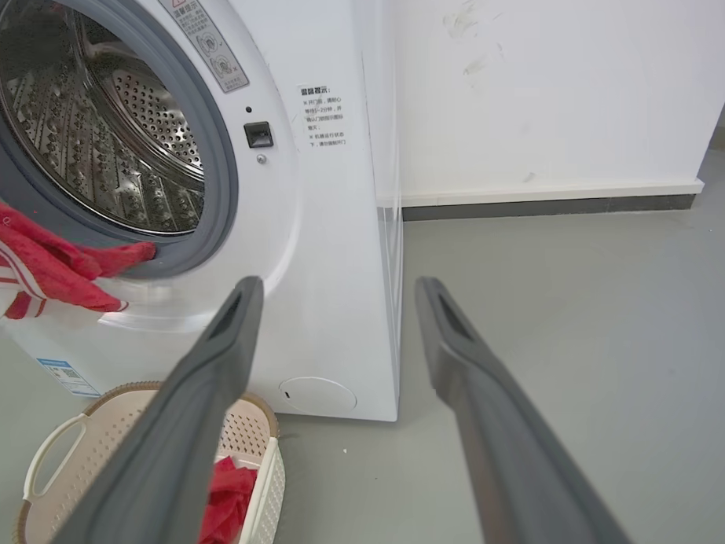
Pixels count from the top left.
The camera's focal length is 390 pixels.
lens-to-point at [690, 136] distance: 33.6 inches
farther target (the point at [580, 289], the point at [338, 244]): The point at [580, 289]
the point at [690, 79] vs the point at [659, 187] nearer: The point at [690, 79]
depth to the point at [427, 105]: 34.2 inches
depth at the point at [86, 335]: 21.1 inches
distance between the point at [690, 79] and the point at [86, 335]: 47.0 inches
